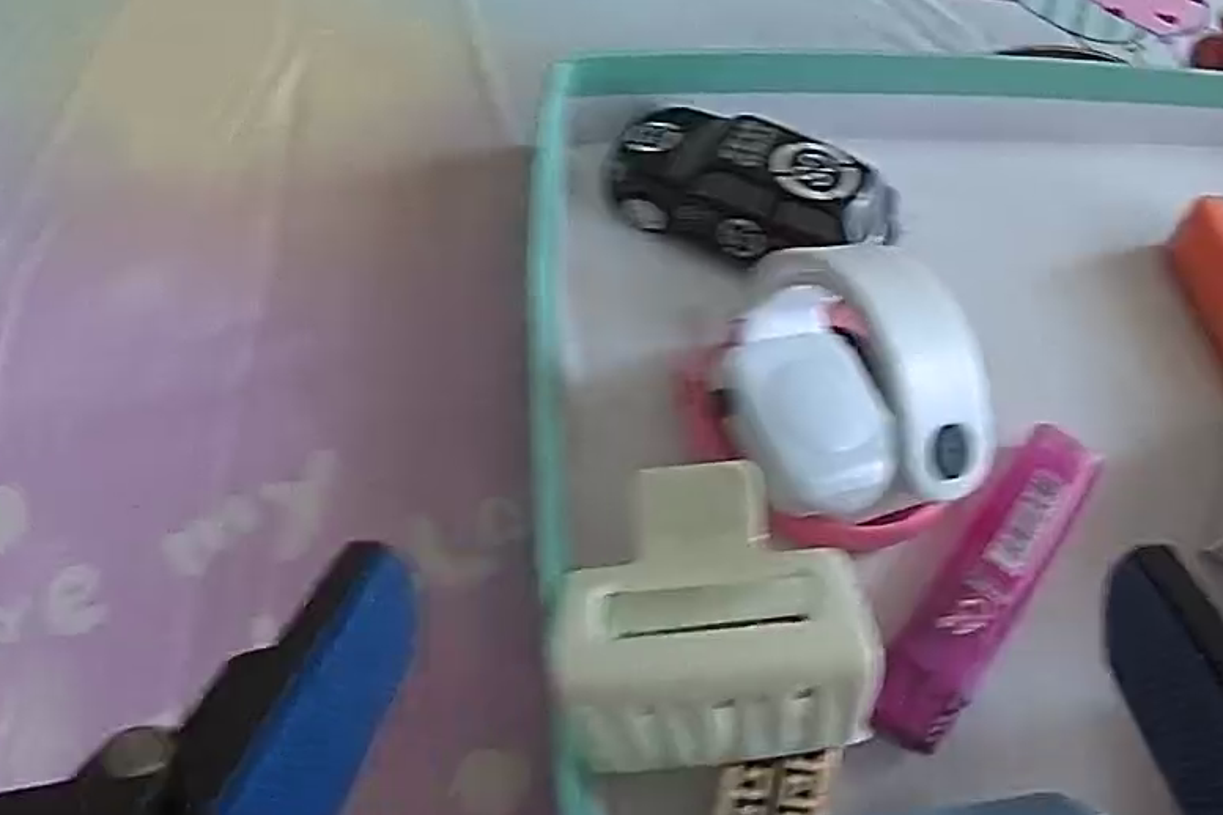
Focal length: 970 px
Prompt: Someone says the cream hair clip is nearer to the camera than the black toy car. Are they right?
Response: yes

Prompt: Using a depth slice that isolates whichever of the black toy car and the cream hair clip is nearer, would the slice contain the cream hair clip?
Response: yes

